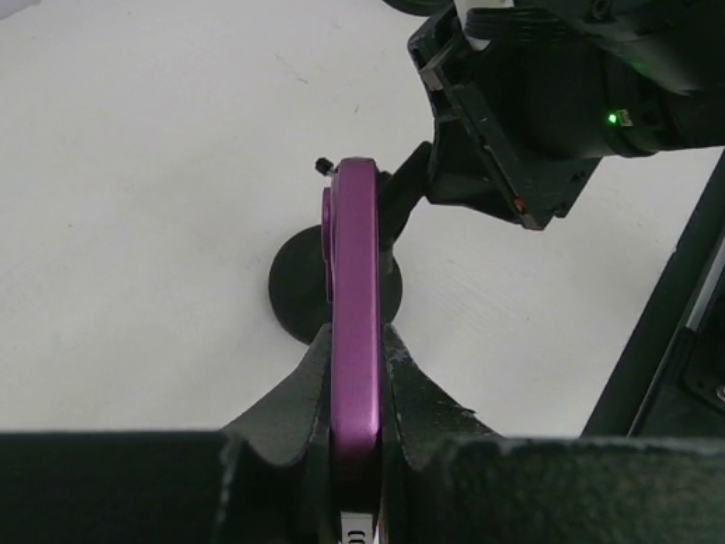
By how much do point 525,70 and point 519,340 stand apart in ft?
1.01

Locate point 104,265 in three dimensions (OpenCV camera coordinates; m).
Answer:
(-0.215, -0.005, 0.458)

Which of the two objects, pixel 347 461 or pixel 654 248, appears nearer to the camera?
pixel 347 461

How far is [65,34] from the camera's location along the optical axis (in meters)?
0.58

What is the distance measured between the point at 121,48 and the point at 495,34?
1.685 ft

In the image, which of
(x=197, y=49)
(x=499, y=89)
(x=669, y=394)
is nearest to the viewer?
(x=499, y=89)

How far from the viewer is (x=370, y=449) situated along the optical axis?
8.7 cm

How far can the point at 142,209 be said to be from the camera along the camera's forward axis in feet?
1.60

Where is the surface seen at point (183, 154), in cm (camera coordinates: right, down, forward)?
(-17.1, -11.1, 52.3)

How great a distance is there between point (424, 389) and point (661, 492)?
0.216ft

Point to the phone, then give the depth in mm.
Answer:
[356,276], 101 mm

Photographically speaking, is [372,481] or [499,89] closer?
[372,481]

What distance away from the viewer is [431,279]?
0.49 m

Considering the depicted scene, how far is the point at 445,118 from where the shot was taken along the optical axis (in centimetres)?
24.3

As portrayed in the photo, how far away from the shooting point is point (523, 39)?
194 millimetres

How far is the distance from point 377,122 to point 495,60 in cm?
38.3

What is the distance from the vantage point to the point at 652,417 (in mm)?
453

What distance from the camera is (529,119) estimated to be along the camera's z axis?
213 millimetres
